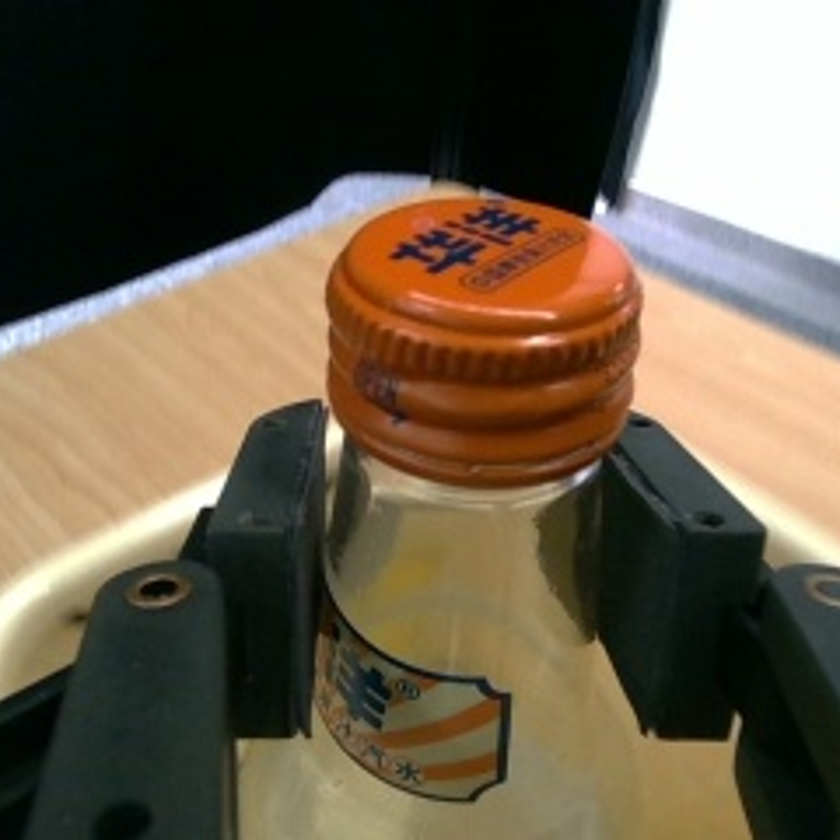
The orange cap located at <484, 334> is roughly 3.0 cm across.
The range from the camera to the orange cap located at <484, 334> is 6.6 cm.
